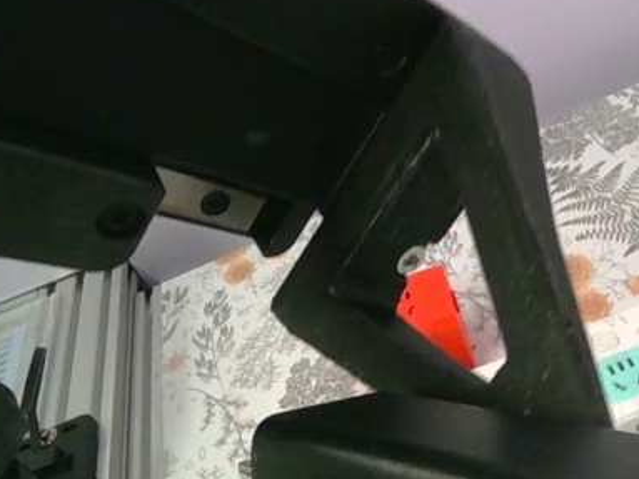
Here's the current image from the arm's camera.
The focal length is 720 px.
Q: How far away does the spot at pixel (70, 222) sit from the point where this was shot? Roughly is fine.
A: 12 cm
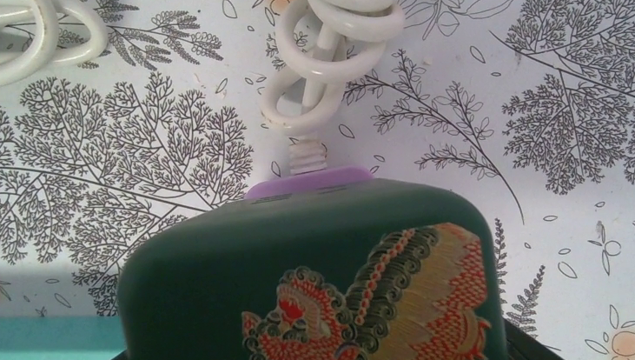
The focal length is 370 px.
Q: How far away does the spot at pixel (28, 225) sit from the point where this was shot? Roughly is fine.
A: 17 cm
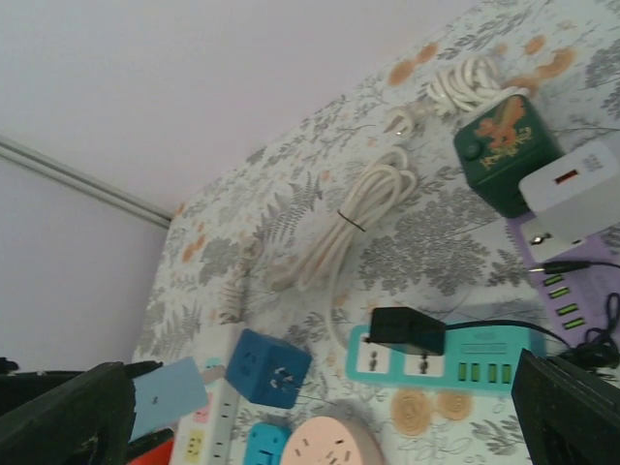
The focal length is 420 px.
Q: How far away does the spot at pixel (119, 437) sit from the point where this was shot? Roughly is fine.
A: 9 cm
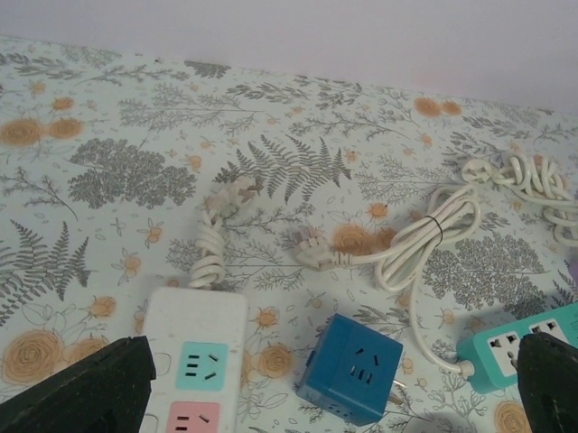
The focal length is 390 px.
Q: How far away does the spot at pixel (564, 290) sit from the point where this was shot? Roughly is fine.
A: 41 cm
